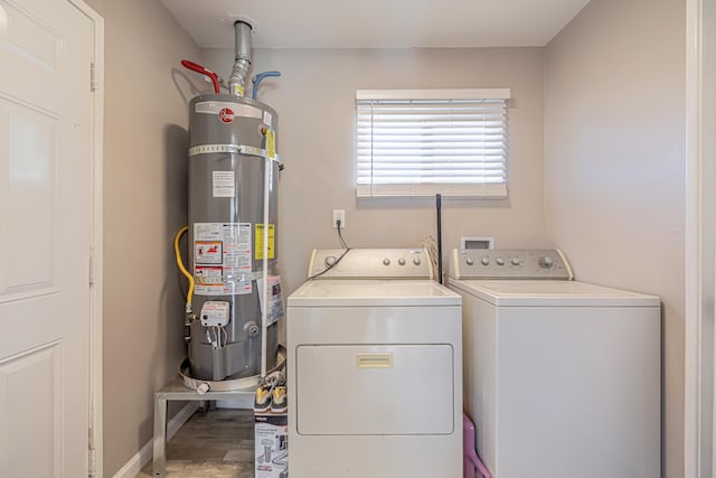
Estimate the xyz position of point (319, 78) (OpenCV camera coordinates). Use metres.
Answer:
(-0.25, -1.06, 2.07)

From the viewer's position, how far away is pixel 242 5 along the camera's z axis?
1678 millimetres

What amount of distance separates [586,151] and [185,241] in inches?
90.2

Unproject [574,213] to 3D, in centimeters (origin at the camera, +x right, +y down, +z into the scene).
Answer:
(122, -14, 176)

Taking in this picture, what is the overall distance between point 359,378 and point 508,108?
1922 mm

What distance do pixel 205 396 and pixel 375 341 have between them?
3.04 ft

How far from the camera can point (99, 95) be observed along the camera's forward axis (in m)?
1.26

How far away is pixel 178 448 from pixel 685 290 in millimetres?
2398

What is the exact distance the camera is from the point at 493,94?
2.02 meters

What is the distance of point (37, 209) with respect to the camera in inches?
40.8

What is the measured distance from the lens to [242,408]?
6.76 ft

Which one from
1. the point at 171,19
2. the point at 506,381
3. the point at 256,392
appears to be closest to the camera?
the point at 506,381

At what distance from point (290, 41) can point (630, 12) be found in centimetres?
177

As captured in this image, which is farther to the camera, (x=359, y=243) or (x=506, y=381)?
(x=359, y=243)

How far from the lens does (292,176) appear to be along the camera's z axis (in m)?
2.08

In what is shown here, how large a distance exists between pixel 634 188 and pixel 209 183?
1962 mm

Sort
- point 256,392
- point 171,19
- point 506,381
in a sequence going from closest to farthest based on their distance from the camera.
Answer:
point 506,381 < point 256,392 < point 171,19

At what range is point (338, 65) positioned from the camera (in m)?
2.07

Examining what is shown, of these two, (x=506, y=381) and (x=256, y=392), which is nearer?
(x=506, y=381)

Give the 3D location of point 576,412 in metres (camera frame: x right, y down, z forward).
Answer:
(0.82, 0.65, 1.17)

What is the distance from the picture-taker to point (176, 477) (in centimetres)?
147

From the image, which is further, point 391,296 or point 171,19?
point 171,19

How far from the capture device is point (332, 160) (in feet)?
6.84
